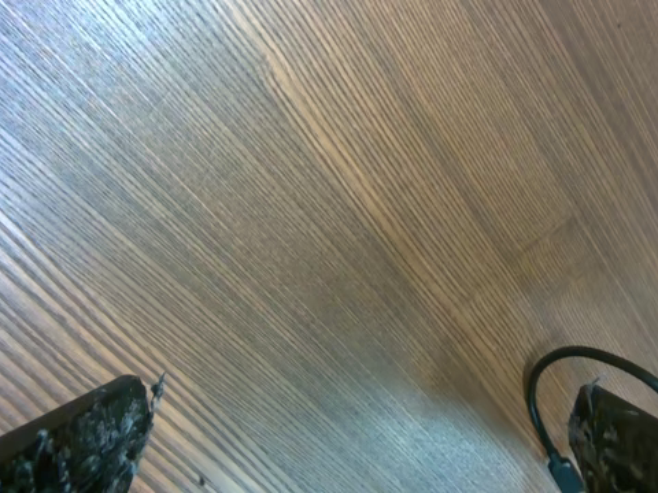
### Depth estimate for pixel [396, 156], please. Reply in plain English.
In camera coordinates, pixel [396, 156] has a depth of 22.2cm.

### How much is the distance from pixel [396, 156] to pixel [612, 377]? Reply in plain English.
The distance from pixel [396, 156] to pixel [612, 377] is 21.4cm.

### Work out how far pixel [617, 51] is from the camera's viewpoint. Reply in plain English.
Pixel [617, 51] sits 23.2cm from the camera.

### Pixel [19, 396]: less than 10cm from camera? Write 1 for yes and 0 for no.
0

### Please give distance of pixel [19, 396] from pixel [220, 397]. Reply in plain English.
The direct distance between pixel [19, 396] and pixel [220, 397] works out to 8.9cm.

